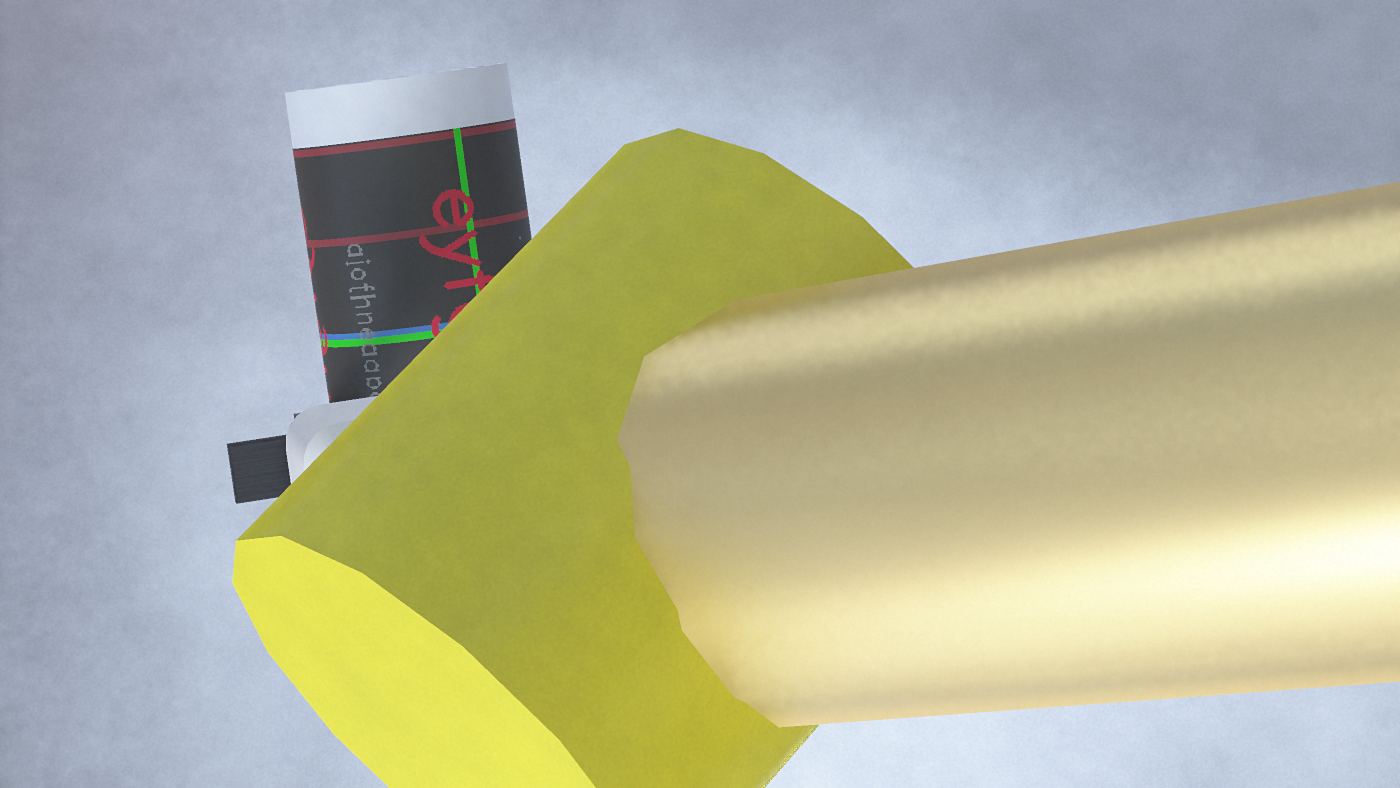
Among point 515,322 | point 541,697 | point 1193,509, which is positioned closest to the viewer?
point 1193,509

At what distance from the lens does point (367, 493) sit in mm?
650

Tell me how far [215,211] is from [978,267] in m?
0.704

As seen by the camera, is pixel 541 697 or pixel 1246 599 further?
pixel 541 697

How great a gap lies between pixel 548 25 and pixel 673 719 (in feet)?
2.332

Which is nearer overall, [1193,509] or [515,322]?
[1193,509]

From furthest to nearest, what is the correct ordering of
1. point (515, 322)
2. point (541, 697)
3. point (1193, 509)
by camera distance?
point (515, 322), point (541, 697), point (1193, 509)

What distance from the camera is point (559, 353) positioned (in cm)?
65.9

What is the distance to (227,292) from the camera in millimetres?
1270

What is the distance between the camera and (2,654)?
1.199 meters

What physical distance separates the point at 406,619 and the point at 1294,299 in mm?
171

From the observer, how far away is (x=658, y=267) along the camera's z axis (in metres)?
0.666

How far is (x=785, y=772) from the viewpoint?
1166 mm

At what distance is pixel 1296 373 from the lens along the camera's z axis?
21.78 inches

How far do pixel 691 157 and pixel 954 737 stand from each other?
516mm

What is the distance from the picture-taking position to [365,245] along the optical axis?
37.57 inches

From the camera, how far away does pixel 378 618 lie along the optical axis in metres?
0.648

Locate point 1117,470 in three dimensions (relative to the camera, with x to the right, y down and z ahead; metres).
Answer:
(0.066, 0.012, 0.573)

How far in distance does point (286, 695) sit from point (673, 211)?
0.544 metres

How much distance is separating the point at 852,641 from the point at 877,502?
30 millimetres

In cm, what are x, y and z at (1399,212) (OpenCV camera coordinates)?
(10.7, -2.8, 55.9)

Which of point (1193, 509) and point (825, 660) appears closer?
point (1193, 509)

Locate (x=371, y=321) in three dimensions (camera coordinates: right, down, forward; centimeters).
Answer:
(-8.6, -1.9, 95.7)
